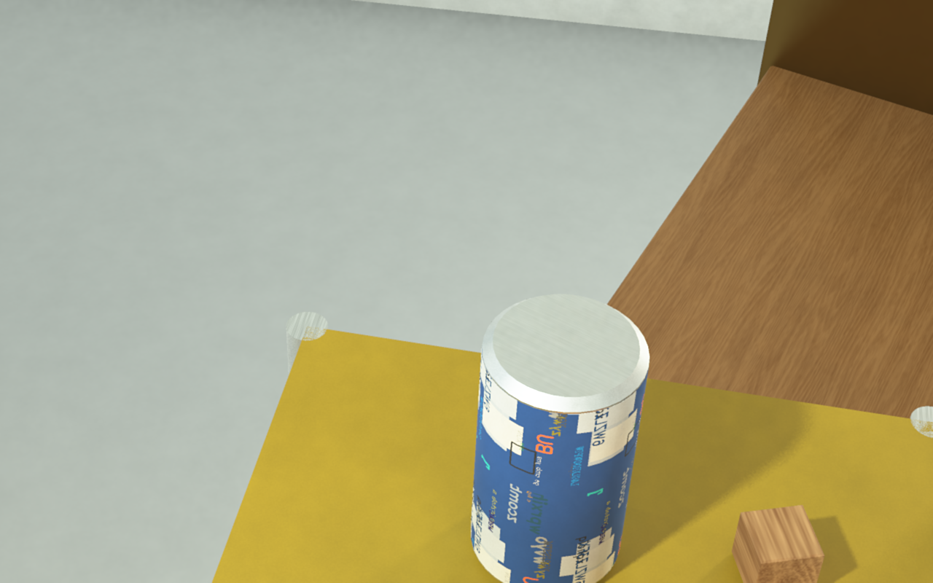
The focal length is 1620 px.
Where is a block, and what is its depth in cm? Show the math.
Position in the image: (777, 546)
Opposite edges: (733, 544), (818, 544)
Apparent size = 818 − 733 = 85 px
Actual size ≈ 3.8 cm
Depth = focal length × actual size ÷ apparent size = 1620 × 3.8 ÷ 85 = 72.4 cm
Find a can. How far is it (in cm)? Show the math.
Position in the image: (555, 439)
Opposite edges: (476, 435), (635, 444)
Apparent size = √((635 − 476)² + (444 − 435)²) = 159 px
Actual size ≈ 6.4 cm
Depth = focal length × actual size ÷ apparent size = 1620 × 6.4 ÷ 159 = 65.2 cm
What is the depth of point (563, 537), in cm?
66.5
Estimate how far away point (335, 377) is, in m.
0.789
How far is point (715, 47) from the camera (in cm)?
336.7
